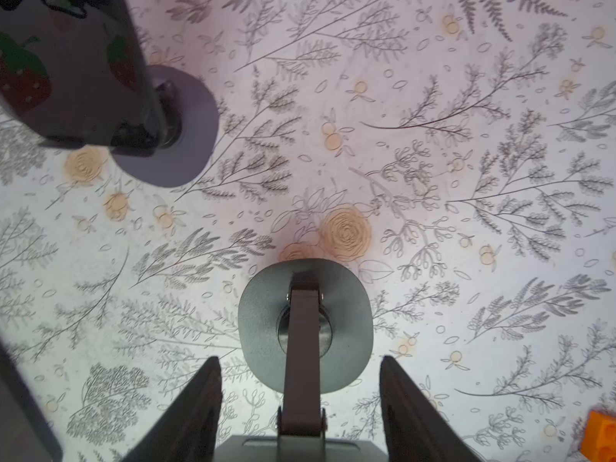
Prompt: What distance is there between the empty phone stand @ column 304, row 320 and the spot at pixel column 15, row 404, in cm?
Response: Close to 24.0 cm.

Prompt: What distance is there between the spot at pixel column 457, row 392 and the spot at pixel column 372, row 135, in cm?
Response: Close to 19.5 cm.

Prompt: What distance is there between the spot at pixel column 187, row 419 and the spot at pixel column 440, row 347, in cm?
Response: Close to 19.3 cm.

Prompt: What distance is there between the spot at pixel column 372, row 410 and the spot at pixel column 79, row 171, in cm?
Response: Close to 28.2 cm.

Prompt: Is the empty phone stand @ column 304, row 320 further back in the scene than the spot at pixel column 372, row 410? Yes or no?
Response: No

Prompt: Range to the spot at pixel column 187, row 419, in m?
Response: Approximately 0.067 m.

